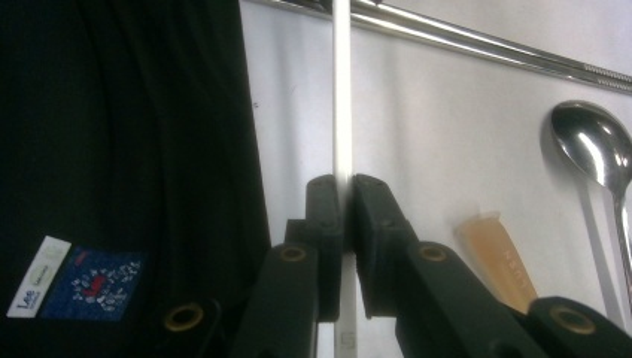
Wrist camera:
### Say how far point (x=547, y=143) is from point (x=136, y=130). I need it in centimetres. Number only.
25

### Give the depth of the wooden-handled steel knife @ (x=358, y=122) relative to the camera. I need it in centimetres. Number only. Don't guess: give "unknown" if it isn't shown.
unknown

